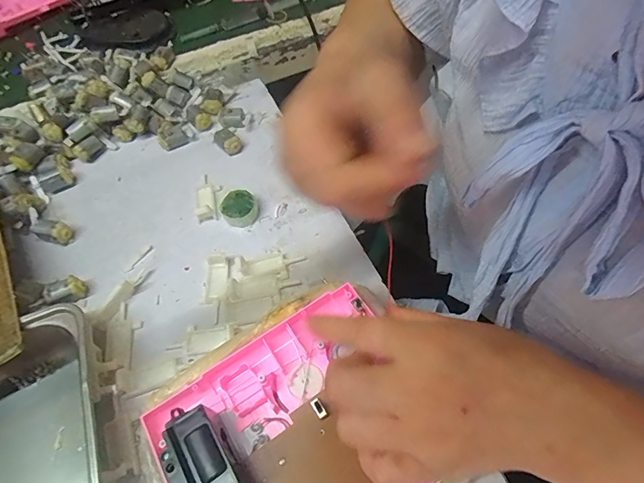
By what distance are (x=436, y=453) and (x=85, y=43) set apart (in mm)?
600

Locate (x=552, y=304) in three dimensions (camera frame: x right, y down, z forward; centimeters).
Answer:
(14.6, 4.0, 25.0)

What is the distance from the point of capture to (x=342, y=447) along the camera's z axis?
243 mm

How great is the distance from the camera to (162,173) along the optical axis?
42.3 centimetres

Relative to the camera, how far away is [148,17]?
543 mm

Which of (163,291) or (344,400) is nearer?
(344,400)

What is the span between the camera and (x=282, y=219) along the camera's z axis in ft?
1.253

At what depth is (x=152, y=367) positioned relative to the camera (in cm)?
31.0

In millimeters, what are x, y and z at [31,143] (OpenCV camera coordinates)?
(-288, -98, 408)

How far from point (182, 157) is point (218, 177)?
53mm

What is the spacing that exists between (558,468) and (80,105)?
513mm

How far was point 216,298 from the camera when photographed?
33.9cm

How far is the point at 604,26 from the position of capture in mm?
168

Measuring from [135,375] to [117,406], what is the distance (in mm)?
23

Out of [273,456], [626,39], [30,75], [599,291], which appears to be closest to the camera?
[626,39]

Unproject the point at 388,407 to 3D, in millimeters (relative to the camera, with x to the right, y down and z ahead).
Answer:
(34, 84, 202)

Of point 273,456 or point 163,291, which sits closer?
point 273,456

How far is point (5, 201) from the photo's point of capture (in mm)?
369

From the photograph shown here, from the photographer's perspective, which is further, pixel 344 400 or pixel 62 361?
pixel 62 361

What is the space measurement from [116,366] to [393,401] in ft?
0.709

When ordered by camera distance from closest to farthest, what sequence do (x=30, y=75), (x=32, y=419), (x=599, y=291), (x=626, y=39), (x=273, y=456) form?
(x=626, y=39) < (x=599, y=291) < (x=273, y=456) < (x=32, y=419) < (x=30, y=75)

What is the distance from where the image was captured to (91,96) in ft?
1.442

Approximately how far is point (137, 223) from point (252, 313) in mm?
152
